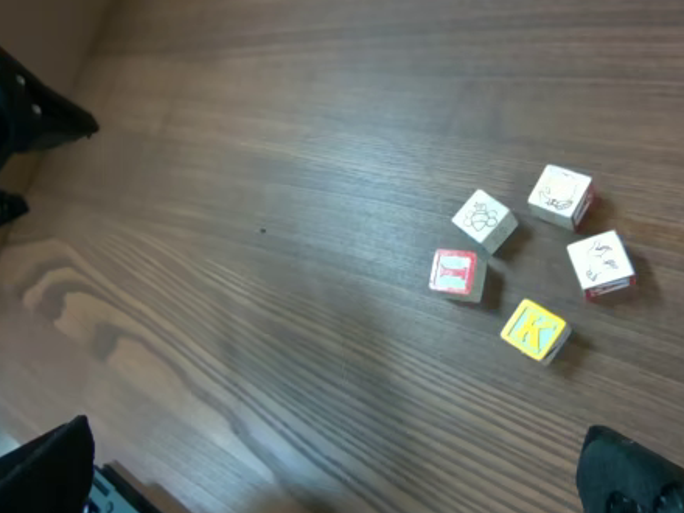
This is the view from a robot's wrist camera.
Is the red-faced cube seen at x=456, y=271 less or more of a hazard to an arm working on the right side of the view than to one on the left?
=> More
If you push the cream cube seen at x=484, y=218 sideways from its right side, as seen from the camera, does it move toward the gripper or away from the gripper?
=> Toward the gripper
